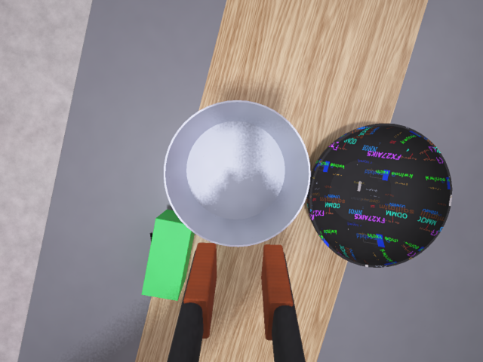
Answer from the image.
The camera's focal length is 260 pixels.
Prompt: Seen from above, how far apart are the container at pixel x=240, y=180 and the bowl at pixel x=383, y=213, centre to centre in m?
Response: 0.155m

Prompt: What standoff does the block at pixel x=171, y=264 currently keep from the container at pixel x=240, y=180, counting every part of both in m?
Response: 0.007m

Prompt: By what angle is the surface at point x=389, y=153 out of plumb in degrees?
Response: 57°

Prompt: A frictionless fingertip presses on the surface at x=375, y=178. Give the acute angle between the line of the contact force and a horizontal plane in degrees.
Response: 90°

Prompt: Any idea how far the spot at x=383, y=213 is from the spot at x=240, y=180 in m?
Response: 0.181m

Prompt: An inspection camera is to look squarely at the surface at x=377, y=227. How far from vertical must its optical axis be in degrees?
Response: 27°

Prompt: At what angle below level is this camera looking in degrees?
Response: 85°

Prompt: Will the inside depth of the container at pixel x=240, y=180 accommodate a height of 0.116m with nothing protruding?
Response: no

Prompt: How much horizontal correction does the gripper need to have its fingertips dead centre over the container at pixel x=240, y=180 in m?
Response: 0.036m

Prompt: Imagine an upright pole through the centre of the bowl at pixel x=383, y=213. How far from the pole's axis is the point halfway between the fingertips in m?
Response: 0.155m

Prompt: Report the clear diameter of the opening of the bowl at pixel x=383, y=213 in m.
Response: 0.149m

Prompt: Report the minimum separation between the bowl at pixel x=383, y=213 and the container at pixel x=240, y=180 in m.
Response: 0.013m

